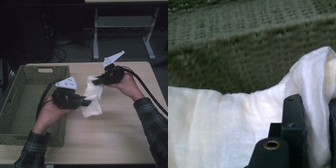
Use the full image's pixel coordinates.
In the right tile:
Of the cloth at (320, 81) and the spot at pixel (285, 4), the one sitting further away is the spot at pixel (285, 4).
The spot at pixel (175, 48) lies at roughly 22.0 centimeters from the camera.
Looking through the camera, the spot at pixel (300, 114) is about 7.7 centimeters away.
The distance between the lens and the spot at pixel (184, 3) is 46.0 centimeters.
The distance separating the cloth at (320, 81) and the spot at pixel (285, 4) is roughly 39.2 centimeters.
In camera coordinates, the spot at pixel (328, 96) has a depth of 8.5 centimeters.
